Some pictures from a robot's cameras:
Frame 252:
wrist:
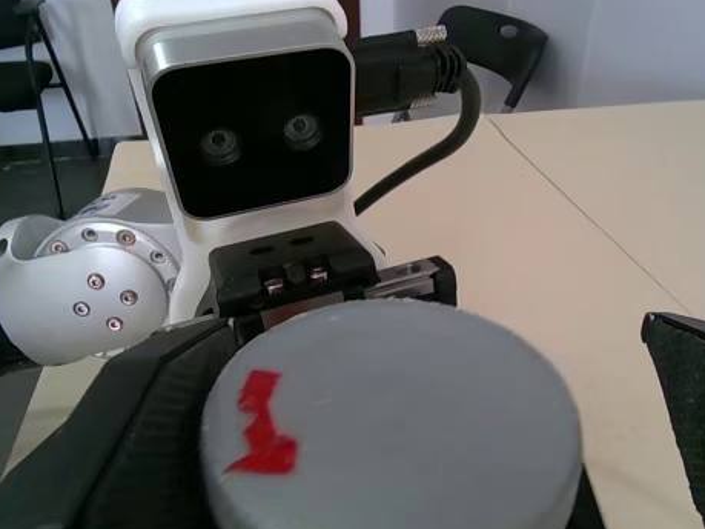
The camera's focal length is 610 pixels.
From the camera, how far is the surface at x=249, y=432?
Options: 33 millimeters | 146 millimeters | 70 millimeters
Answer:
70 millimeters
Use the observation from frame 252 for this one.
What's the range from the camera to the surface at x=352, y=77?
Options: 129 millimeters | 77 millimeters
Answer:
129 millimeters
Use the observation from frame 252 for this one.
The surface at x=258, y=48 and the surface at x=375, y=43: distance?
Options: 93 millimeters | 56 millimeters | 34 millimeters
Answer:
34 millimeters
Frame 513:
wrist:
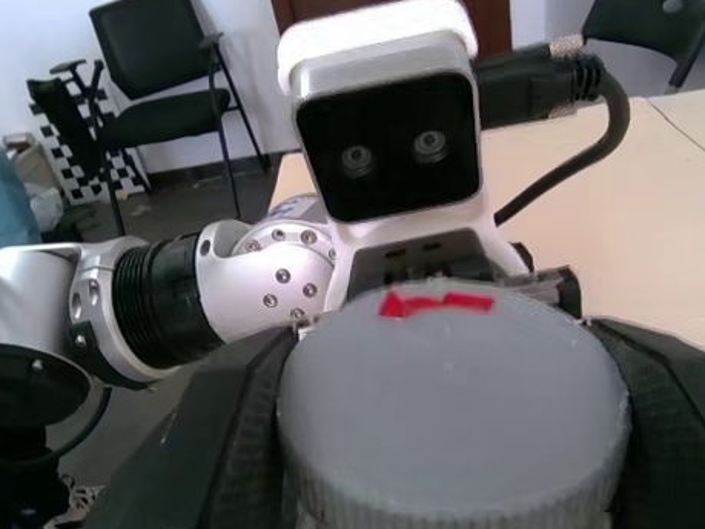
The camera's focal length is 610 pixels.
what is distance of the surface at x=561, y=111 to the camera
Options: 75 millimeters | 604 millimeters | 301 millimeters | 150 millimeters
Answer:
150 millimeters
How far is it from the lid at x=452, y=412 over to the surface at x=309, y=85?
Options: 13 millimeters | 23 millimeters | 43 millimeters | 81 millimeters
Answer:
81 millimeters
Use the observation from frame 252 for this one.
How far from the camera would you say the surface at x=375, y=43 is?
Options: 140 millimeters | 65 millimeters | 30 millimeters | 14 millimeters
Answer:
140 millimeters
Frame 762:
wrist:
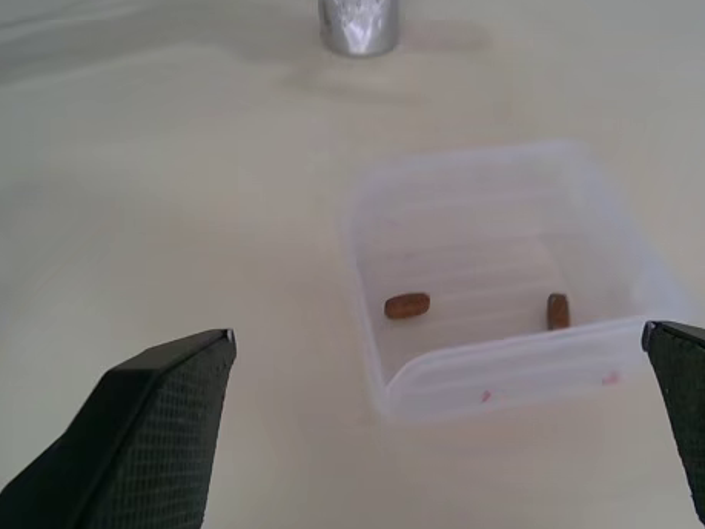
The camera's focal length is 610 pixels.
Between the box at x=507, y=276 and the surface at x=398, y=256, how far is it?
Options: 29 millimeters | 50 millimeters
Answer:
50 millimeters
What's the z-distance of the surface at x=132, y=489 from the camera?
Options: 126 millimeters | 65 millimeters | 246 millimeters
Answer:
65 millimeters
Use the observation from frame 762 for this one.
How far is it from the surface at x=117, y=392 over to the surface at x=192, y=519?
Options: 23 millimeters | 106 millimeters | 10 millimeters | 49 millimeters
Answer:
23 millimeters
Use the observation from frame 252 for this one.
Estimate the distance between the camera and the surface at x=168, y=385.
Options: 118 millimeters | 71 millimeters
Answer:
71 millimeters
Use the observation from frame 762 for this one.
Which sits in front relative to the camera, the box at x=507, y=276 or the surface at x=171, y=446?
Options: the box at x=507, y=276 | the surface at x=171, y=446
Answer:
the surface at x=171, y=446
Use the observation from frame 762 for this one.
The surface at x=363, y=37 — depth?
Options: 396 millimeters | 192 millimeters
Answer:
396 millimeters
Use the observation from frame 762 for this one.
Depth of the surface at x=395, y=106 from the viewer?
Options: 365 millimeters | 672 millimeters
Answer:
365 millimeters
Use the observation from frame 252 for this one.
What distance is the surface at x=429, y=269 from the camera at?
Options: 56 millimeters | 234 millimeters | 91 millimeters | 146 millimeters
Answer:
146 millimeters
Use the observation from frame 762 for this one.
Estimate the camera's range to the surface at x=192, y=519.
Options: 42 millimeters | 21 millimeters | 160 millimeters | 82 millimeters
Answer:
82 millimeters
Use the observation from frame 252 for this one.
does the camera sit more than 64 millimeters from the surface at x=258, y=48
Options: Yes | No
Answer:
Yes
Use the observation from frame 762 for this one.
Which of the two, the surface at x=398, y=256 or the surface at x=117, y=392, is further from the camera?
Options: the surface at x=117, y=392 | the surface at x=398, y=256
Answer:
the surface at x=398, y=256
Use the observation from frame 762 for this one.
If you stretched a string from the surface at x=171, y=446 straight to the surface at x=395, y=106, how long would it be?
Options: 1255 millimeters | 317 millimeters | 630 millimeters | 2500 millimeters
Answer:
317 millimeters
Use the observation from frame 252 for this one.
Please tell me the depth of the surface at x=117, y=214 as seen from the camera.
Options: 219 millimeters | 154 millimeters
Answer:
219 millimeters
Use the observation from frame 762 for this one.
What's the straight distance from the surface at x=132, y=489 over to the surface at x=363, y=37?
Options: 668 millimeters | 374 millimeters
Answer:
374 millimeters
